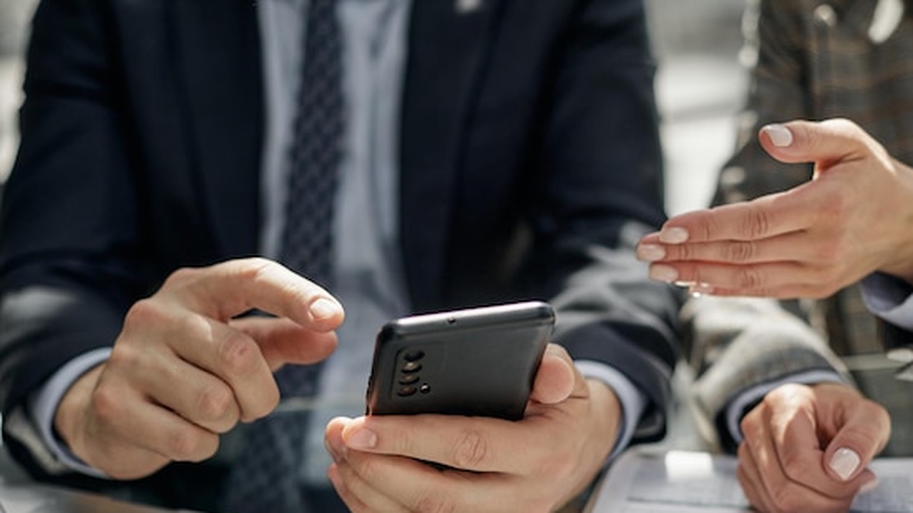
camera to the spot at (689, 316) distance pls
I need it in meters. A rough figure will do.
1.08 meters
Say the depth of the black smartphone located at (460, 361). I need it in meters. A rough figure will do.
0.76 meters
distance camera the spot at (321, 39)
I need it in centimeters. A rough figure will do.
114 centimeters
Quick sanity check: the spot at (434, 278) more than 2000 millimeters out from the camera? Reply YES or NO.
NO
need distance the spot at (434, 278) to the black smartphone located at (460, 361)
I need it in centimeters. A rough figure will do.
37 centimeters
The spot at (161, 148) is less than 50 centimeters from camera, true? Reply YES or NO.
NO
